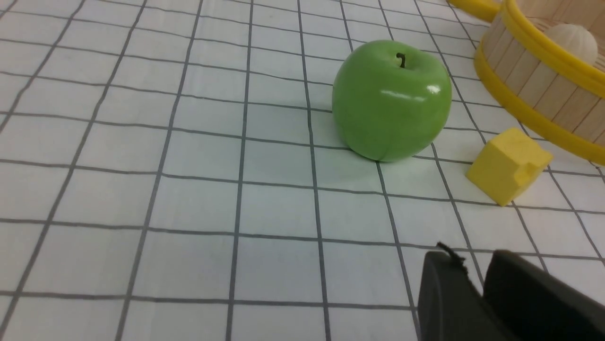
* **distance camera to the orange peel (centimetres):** not in frame
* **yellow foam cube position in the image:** [507, 165]
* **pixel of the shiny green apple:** [392, 99]
